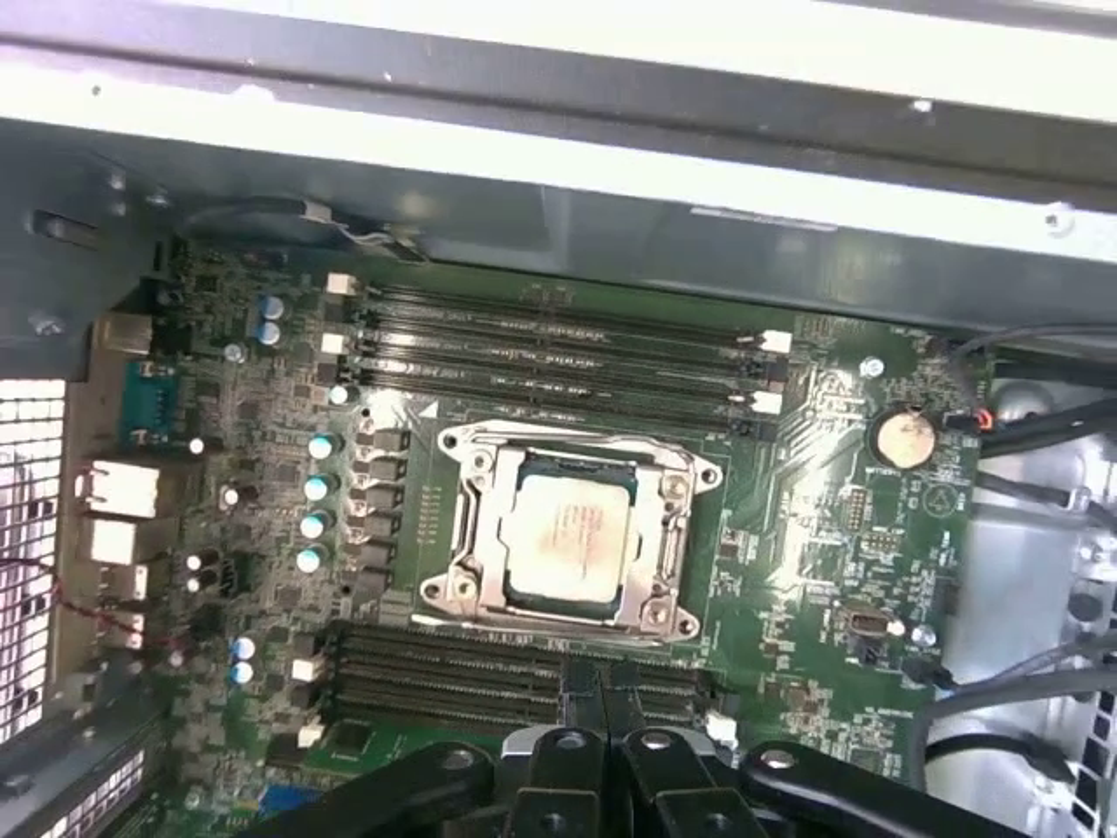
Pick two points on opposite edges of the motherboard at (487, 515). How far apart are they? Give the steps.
Actual size ≈ 29.3 cm
Endpoints: (178, 542), (975, 473)
Size in pixels = √((975 - 178)² + (542 - 473)²) = 800 px
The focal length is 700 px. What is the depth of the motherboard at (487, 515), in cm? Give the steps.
Depth = focal length · actual size / size in pixels = 700 · 29.3 / 800 = 25.6 cm
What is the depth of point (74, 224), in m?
0.17
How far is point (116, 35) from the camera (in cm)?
9.7
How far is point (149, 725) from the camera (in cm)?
25.3
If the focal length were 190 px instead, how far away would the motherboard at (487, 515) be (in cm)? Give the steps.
Depth = focal length · actual size / size in pixels = 190 · 29.3 / 800 = 7.0 cm
